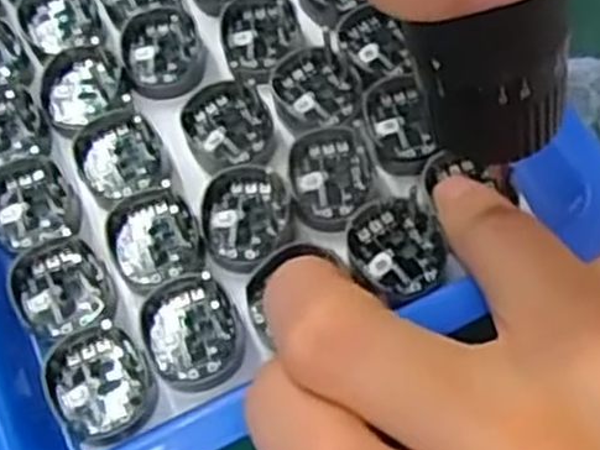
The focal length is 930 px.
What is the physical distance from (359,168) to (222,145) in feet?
0.135

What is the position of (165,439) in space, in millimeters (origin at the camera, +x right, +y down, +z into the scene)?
(-31, 49, 224)

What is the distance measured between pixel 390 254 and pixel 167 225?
0.063m

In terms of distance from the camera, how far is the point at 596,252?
235 millimetres

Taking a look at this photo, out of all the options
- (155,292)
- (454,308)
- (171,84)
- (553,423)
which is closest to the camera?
(553,423)

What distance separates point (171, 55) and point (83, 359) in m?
0.100

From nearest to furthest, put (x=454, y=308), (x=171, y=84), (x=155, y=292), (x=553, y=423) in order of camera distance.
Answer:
(x=553, y=423)
(x=454, y=308)
(x=155, y=292)
(x=171, y=84)

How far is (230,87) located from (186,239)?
5.0 cm

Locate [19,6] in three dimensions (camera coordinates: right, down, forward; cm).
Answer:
(-9.3, -7.3, 30.8)

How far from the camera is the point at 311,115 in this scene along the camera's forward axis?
0.912 ft

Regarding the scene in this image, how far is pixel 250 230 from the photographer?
0.856ft

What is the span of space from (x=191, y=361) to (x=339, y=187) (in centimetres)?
6.3

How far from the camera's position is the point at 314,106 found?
278mm

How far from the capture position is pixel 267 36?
11.49 inches

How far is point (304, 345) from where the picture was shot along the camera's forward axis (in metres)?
0.177

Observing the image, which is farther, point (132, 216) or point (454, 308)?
point (132, 216)

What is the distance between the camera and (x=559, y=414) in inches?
6.88

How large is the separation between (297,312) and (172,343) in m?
0.076

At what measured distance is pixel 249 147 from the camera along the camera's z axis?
0.274 metres

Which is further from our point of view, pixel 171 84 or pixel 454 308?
pixel 171 84

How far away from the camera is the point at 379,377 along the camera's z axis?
17.5cm

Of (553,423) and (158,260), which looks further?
(158,260)

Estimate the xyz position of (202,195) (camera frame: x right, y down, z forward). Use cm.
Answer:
(-2.8, -0.9, 26.7)
